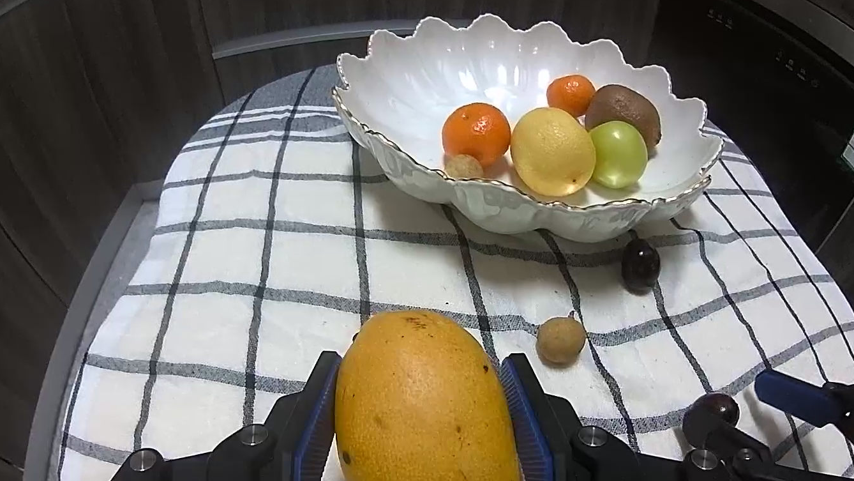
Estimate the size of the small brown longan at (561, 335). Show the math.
Actual size ≈ 2.2 cm
Endpoints: (561, 317), (561, 365)
Size in the image = 365 - 317 = 48 px
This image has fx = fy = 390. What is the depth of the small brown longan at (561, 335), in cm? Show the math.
Depth = focal length * actual size / size in the image = 390 * 2.2 / 48 = 17.9 cm
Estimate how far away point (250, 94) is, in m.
0.375
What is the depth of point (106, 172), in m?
0.780
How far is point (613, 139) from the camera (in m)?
0.228
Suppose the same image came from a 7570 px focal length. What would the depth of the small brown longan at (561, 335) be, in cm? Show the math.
Depth = focal length * actual size / size in the image = 7570 * 2.2 / 48 = 347.0 cm
